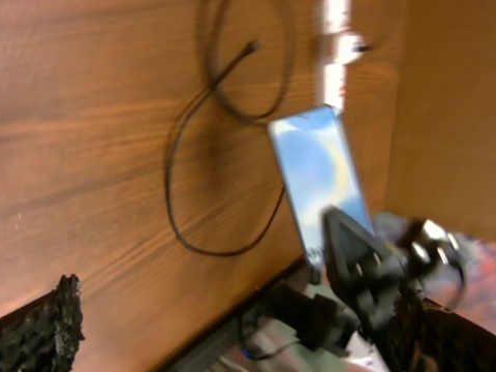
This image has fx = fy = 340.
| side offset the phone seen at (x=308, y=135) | Right: 6.8 cm |
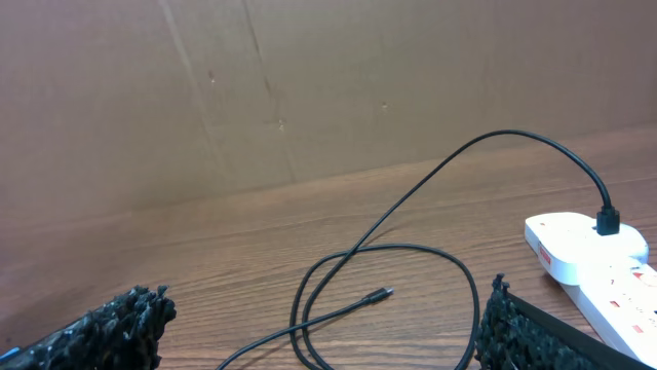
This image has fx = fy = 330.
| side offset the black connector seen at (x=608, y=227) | Right: 22.2 cm |
